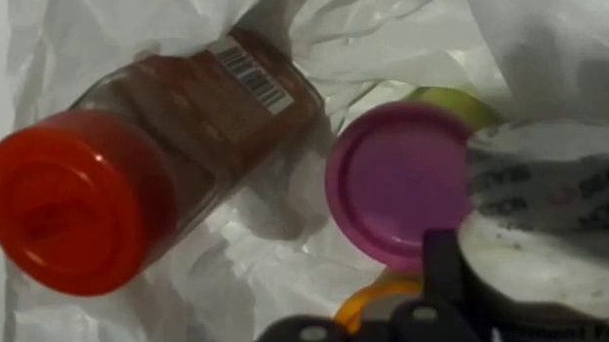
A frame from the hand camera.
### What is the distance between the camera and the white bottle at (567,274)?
13.2 centimetres.

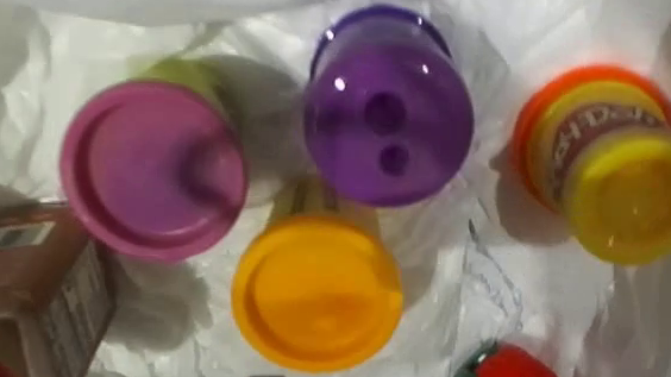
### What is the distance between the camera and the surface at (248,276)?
25.2 centimetres.

